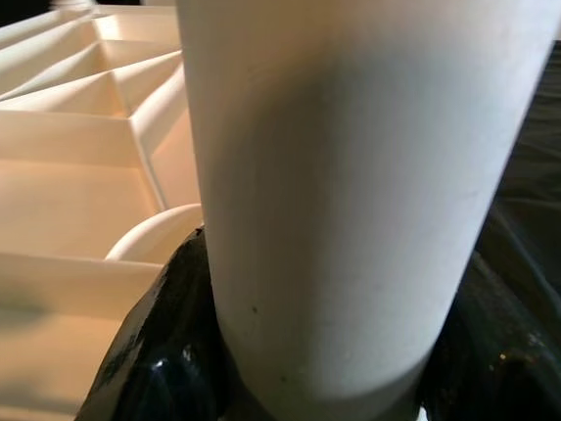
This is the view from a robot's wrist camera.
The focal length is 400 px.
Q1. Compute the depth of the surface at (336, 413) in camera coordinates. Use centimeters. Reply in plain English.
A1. 6.1 cm or so.

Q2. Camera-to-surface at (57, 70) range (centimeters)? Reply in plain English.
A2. 28.7 cm, roughly.

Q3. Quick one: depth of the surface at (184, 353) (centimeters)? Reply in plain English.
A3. Roughly 5.7 cm from the viewpoint.

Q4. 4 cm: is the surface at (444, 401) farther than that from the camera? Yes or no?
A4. yes

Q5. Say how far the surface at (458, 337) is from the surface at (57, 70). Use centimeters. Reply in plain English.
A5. I'd say 32.2 cm.

